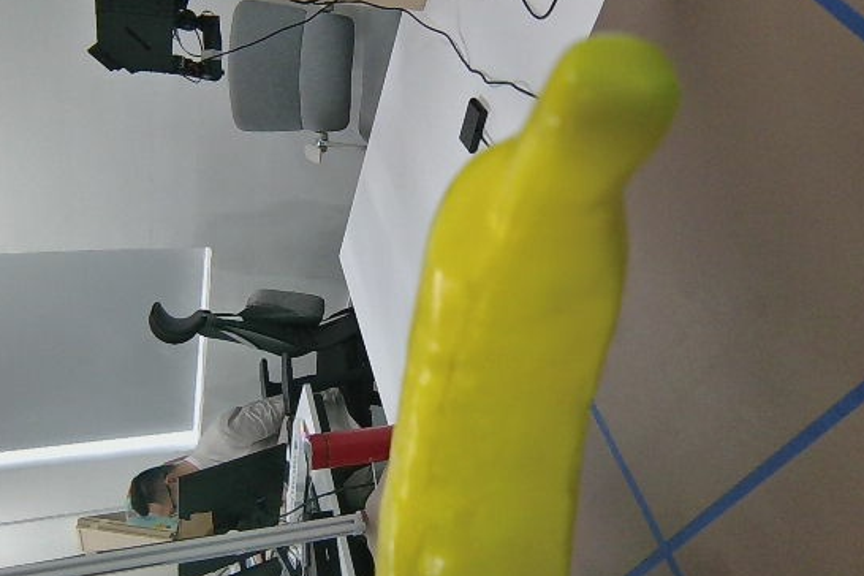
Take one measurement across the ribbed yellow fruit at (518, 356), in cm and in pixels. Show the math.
True size ~ 3.5 cm
Edge pixels: (411, 335), (598, 373)
Size in pixels = sqrt((598 - 411)**2 + (373 - 335)**2) = 191 px
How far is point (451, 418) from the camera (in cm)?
13.0
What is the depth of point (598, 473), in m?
0.713
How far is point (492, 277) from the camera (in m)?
0.122
